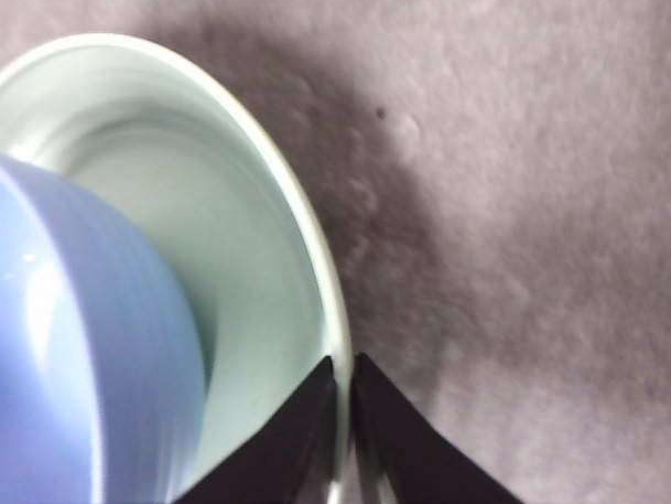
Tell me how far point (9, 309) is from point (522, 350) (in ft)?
0.55

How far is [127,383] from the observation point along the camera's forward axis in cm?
11.8

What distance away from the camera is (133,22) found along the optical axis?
0.623 feet

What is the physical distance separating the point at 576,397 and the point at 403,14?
4.38 inches

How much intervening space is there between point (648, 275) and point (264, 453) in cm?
9.3

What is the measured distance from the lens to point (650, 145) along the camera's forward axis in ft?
0.37

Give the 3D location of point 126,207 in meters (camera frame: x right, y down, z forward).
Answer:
(-0.075, -0.016, 0.179)

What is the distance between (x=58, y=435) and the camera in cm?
16.8

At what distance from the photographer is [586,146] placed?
119 mm

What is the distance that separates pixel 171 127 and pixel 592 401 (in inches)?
5.67

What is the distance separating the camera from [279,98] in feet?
0.52

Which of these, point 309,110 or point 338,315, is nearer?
point 338,315

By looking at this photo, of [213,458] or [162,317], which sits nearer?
[162,317]

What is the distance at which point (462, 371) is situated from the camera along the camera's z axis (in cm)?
13.2

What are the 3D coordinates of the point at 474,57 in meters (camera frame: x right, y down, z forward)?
(0.037, -0.051, 0.131)

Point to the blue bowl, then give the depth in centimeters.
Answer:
(72,354), 17.3 centimeters

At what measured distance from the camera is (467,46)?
0.435 ft

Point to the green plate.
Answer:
[237,243]

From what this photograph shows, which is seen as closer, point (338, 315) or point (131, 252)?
point (338, 315)
